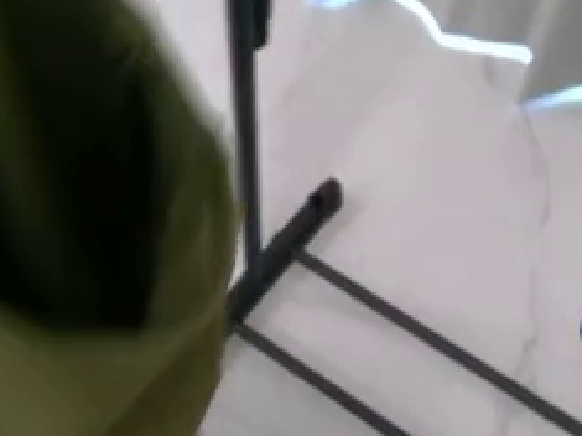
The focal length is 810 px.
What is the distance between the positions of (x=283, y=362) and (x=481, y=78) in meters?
0.595

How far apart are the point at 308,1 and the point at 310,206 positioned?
1.468ft

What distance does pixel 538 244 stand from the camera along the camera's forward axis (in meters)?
1.178

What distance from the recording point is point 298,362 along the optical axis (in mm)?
1064

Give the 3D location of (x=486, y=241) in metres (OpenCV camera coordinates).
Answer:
(0.280, 0.035, 1.179)

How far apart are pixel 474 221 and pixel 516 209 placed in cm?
6.7

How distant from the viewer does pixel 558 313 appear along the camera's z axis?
1.117 m

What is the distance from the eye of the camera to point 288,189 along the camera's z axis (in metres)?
1.227

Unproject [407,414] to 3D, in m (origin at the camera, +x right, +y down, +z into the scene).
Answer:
(0.149, 0.253, 1.029)

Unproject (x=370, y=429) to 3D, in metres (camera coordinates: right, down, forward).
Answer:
(0.101, 0.270, 1.015)

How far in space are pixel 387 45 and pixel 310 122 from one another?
209mm

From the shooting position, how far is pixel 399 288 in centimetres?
113.3

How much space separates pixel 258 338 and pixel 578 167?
1.832ft

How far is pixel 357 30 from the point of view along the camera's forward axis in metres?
1.407

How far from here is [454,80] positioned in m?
1.347

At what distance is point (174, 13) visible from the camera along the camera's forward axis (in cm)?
142.5

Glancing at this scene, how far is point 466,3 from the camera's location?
52.69 inches

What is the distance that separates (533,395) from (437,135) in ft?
1.434
